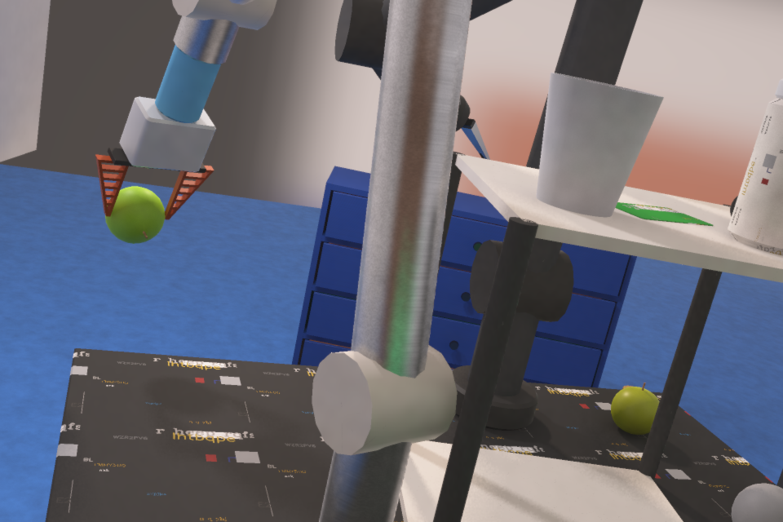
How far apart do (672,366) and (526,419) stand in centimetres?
18.7

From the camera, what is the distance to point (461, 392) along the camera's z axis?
1.010 m

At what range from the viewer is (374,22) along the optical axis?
39.45 inches

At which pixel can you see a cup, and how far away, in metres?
[591,143], 0.625 metres

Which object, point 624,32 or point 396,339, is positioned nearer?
point 396,339

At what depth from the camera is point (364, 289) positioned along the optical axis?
58.6 centimetres

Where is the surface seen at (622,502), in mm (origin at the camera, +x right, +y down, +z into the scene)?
(240, 251, 879)

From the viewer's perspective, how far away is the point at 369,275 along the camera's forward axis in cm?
58.2

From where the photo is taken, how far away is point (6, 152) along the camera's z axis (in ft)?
16.385

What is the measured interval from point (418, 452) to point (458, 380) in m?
0.162

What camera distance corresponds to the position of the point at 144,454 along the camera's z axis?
2.615 feet

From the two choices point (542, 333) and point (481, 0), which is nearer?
point (481, 0)

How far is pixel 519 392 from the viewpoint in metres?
1.034

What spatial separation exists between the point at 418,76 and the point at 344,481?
28.8 cm

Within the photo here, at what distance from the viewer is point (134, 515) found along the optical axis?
706mm

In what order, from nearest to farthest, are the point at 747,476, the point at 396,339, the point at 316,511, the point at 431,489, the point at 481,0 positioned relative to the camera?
the point at 396,339 → the point at 316,511 → the point at 431,489 → the point at 481,0 → the point at 747,476

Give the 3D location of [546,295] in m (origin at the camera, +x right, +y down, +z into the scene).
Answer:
(0.178, 0.040, 0.975)

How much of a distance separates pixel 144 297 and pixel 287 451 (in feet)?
8.763
